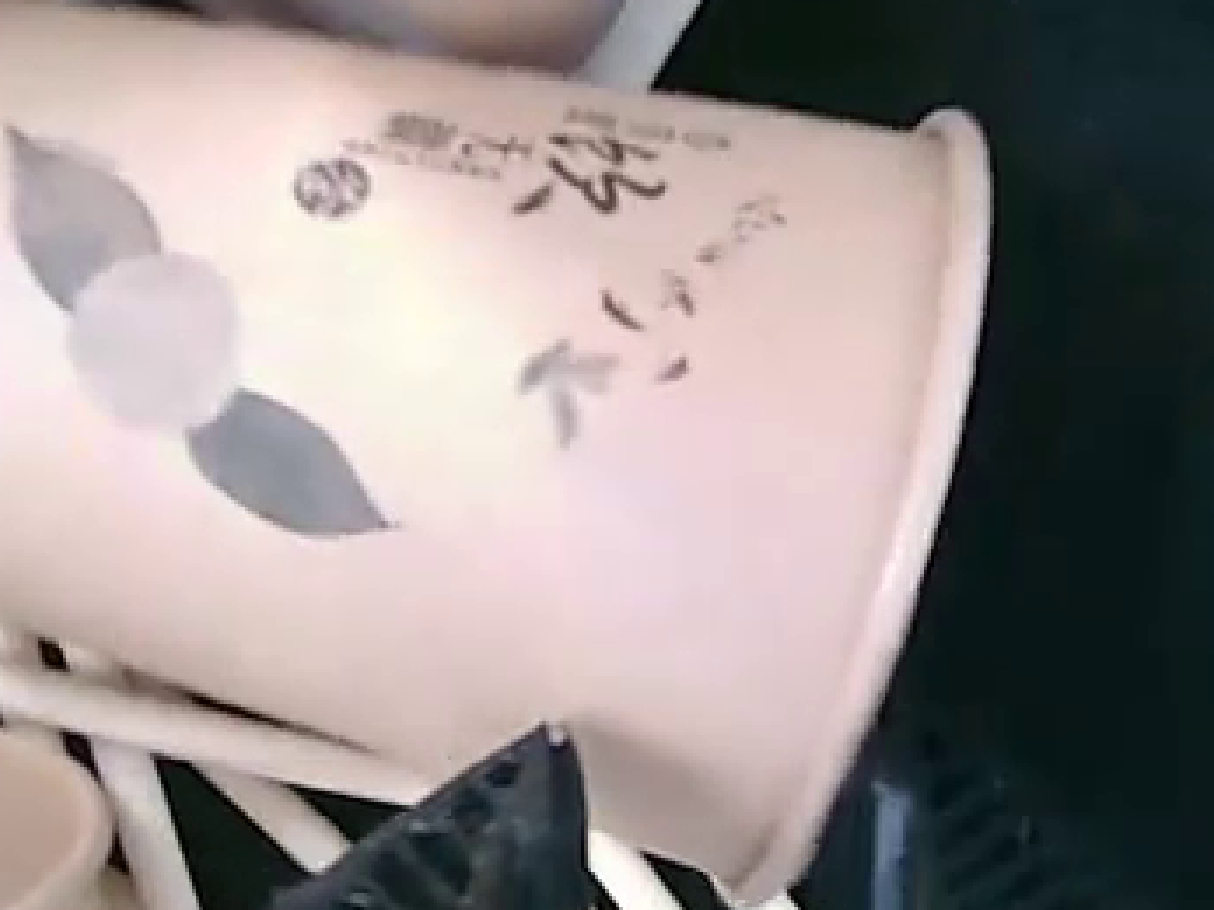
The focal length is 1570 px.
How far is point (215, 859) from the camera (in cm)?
17.9
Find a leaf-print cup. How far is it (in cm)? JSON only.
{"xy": [386, 421], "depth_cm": 13.0}
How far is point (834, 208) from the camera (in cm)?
13.5
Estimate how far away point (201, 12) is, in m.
0.174
